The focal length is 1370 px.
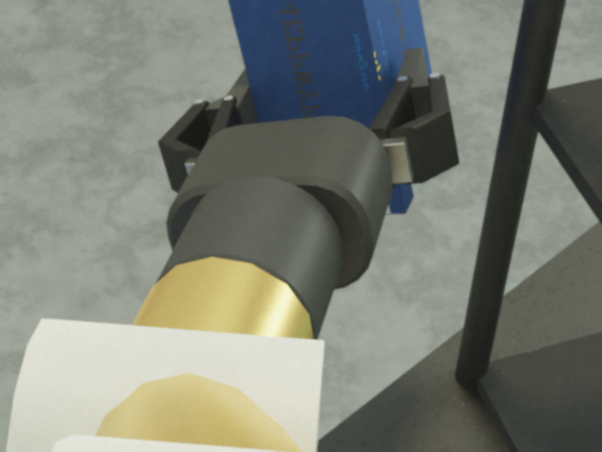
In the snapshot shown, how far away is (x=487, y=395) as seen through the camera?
83.7cm

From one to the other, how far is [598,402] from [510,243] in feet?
0.46

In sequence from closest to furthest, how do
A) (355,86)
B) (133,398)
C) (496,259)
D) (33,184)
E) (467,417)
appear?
(133,398) → (355,86) → (496,259) → (467,417) → (33,184)

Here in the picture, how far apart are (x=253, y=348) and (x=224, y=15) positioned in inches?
70.80

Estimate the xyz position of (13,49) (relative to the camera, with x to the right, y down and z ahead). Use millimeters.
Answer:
(-444, -272, 2109)

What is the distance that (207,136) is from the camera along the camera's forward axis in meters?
0.66

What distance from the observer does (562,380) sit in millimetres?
846

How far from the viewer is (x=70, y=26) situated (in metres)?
2.15

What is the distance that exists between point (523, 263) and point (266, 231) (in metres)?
1.37

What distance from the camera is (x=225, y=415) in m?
0.36

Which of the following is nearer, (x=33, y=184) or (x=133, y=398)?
(x=133, y=398)

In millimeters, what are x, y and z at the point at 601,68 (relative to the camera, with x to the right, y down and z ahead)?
(467, -245, 2122)

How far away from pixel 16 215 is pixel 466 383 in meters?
1.14

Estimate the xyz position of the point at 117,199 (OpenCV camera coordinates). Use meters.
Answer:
(-0.255, -0.037, 1.895)

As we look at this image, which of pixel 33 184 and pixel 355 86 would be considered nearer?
pixel 355 86

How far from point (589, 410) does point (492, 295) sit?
0.11m

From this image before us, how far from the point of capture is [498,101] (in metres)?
2.06

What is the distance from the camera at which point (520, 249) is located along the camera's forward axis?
185.3 centimetres

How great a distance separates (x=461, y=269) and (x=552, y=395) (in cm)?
98.9

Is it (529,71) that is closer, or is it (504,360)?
(529,71)

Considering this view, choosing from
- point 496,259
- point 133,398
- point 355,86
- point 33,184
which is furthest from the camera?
point 33,184

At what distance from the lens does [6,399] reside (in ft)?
5.43

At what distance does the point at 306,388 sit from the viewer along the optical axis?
0.41 m
